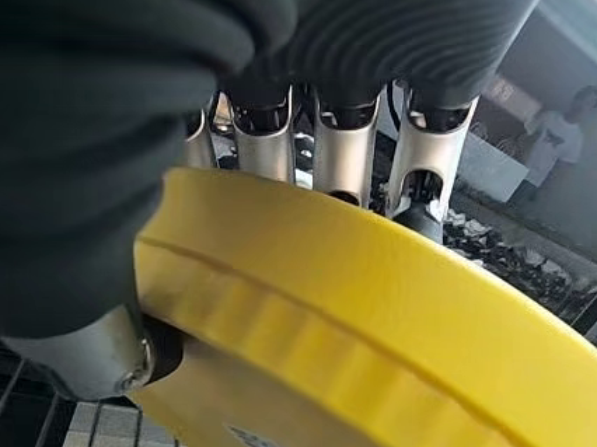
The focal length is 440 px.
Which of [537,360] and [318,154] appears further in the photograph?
[318,154]

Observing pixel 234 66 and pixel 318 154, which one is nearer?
pixel 234 66

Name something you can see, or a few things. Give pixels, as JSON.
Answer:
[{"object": "yellow plate", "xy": [435, 387]}]

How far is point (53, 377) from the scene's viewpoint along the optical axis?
0.082m

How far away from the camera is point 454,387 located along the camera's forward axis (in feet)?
0.238

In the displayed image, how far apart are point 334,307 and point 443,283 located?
0.070 ft

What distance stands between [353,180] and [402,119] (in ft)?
0.074

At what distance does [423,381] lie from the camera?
73 millimetres

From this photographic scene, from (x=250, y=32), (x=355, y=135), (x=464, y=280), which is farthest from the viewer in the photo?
(x=355, y=135)

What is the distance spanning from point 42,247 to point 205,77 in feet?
0.106

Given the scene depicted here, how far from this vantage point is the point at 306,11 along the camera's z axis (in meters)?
0.073

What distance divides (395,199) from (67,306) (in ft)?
0.343

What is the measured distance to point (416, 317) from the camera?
77mm

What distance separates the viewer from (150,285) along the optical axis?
9.2cm

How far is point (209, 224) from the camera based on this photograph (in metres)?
0.092

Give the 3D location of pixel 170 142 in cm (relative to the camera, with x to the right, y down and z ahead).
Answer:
(-1.8, -1.1, 6.3)

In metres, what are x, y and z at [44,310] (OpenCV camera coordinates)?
(-0.039, 0.013, 0.068)

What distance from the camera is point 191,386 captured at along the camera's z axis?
4.56 inches
